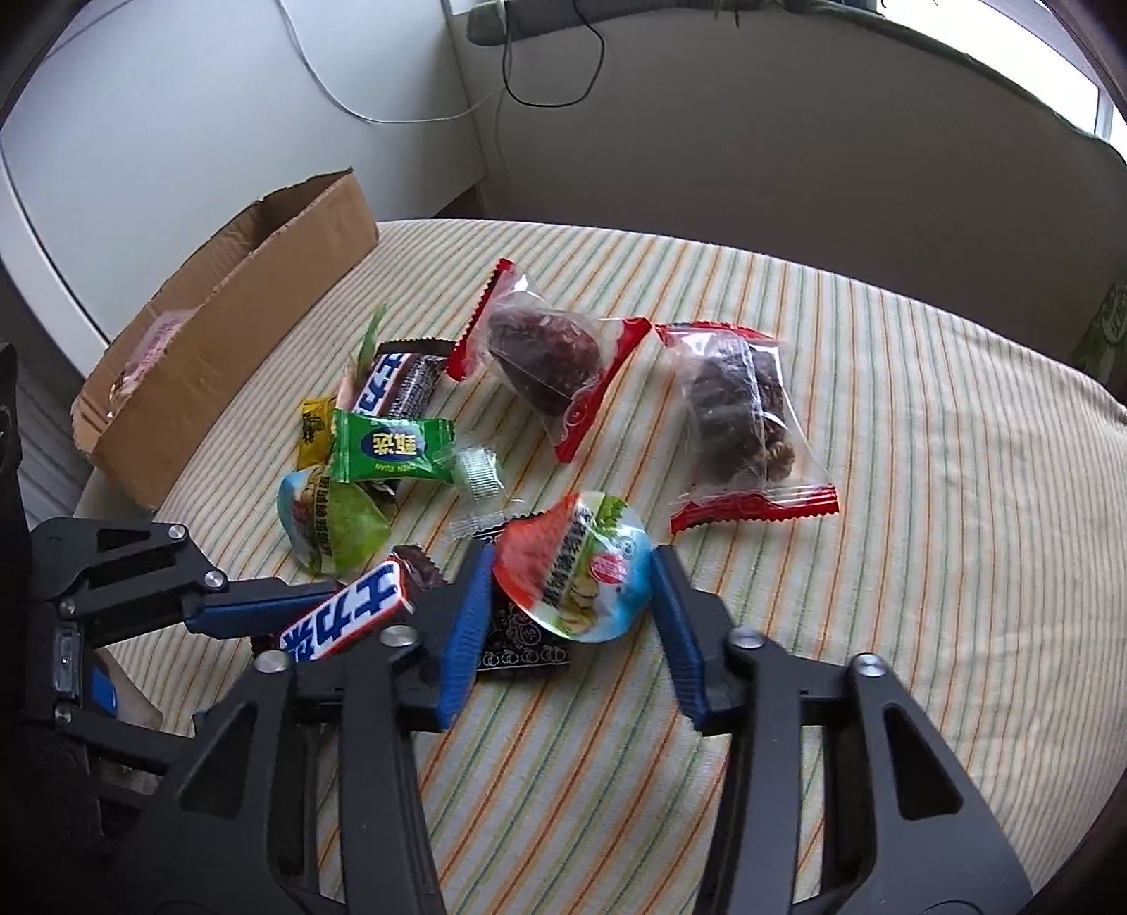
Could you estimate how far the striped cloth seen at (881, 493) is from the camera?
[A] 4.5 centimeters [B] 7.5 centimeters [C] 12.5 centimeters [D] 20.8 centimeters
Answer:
C
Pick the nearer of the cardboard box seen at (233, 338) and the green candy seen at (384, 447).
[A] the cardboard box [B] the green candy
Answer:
B
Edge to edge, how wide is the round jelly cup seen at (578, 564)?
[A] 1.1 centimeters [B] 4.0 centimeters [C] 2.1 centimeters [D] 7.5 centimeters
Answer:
B
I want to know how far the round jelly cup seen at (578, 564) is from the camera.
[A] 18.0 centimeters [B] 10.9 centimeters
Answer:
B
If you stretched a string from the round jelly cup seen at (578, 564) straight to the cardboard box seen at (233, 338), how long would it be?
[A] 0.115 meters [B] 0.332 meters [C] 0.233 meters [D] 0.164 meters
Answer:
C
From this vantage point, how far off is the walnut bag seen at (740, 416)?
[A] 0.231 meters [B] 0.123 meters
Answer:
B
